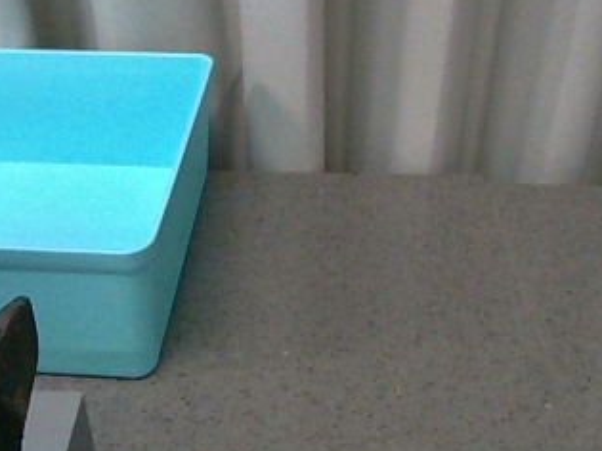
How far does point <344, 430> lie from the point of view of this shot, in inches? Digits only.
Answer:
16.4
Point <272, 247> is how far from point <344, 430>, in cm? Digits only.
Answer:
16.0
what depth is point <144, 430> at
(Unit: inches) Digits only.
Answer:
16.3
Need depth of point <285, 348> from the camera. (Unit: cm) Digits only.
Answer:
46.2
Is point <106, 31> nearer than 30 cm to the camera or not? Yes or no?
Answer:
no
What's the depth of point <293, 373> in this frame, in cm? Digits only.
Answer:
44.8
